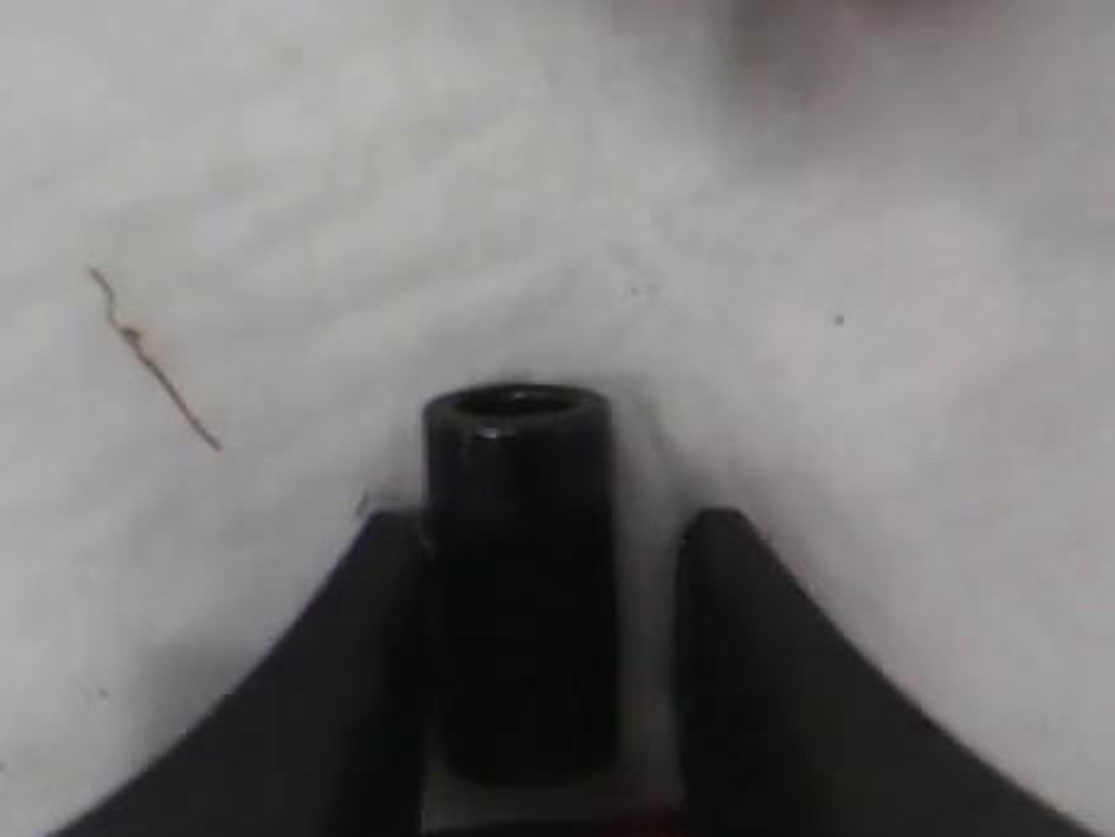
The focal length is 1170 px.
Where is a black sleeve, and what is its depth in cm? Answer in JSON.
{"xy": [521, 574], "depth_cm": 10.3}
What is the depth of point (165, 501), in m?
0.12
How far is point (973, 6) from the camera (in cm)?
10.9
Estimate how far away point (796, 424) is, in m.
0.12
